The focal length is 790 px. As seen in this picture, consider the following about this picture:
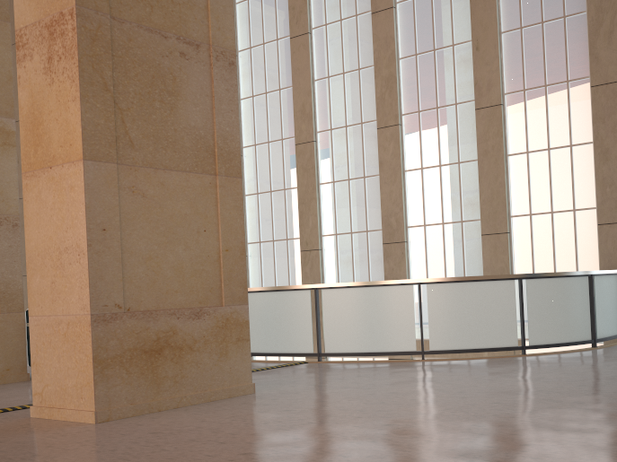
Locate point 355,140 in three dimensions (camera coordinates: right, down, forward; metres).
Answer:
(1.47, -2.82, 25.02)

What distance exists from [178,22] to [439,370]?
301 inches

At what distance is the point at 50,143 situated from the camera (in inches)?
444

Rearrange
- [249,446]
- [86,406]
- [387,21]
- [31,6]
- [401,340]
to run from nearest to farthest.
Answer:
[249,446] → [86,406] → [31,6] → [401,340] → [387,21]

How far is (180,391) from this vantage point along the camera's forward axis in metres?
11.7

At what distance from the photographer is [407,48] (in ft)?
78.4

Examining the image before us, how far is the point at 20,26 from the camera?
38.7 feet

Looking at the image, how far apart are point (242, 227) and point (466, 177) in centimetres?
1106

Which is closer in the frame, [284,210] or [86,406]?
[86,406]

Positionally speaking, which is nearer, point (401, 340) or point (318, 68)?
point (401, 340)

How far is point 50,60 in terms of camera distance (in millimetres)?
11298

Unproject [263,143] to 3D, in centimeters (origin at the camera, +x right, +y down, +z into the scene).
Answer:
(-152, -298, 2744)

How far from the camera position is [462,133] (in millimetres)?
22617

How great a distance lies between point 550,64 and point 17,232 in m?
13.9

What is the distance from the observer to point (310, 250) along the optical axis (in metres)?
25.9

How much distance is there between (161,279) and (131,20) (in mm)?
3732

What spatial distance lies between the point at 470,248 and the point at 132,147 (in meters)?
13.0

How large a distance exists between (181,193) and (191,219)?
422mm

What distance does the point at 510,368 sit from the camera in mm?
14538

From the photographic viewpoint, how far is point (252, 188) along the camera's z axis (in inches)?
1093

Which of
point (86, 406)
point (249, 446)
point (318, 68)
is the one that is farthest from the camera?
point (318, 68)

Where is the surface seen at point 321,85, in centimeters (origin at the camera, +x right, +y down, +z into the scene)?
(44, -465, 2593)

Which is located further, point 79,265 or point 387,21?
point 387,21
